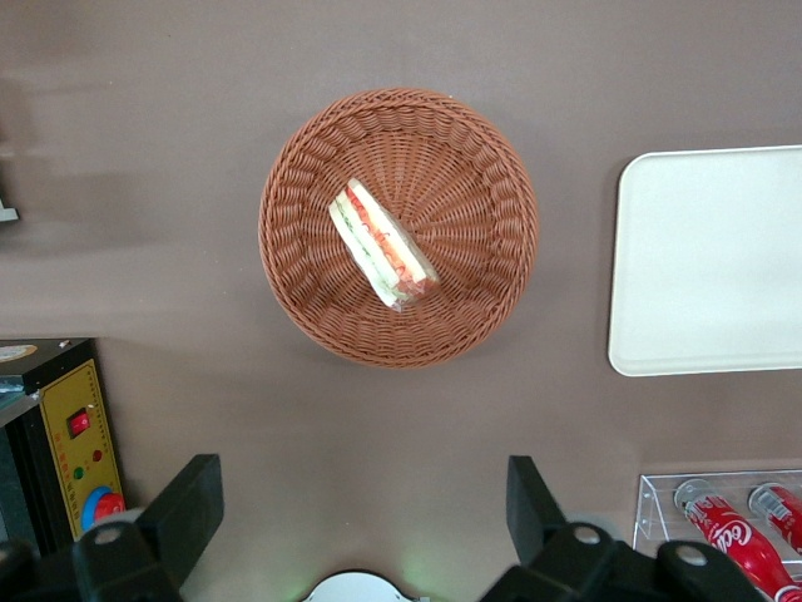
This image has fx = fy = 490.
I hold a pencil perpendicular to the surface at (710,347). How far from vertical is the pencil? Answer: 0 degrees
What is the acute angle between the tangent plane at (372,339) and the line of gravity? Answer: 34 degrees
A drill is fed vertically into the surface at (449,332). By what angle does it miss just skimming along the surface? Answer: 38 degrees
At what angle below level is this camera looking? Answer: 75 degrees
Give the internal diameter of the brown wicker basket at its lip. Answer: 10.7 inches
